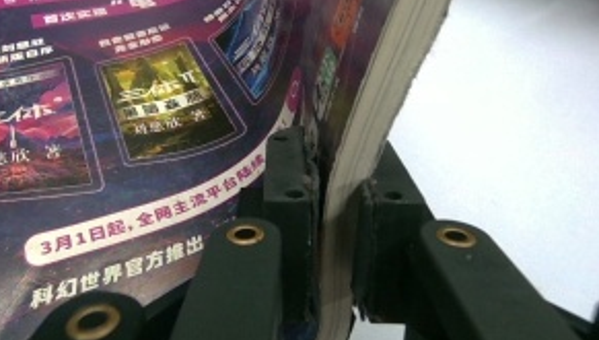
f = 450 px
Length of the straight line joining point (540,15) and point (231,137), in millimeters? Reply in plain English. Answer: The vector from point (540,15) to point (231,137) has a length of 218 millimeters.
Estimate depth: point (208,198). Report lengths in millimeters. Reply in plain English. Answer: In camera coordinates, point (208,198) has a depth of 123 millimeters.
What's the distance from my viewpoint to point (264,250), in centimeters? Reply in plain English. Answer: The depth of point (264,250) is 6.9 centimeters.
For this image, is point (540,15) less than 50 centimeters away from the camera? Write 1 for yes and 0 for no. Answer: 1
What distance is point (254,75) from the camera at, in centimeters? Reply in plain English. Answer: From where the picture was taken, point (254,75) is about 17.0 centimeters away.
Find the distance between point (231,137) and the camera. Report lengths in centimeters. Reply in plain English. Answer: Seen from the camera, point (231,137) lies at a depth of 15.2 centimeters.
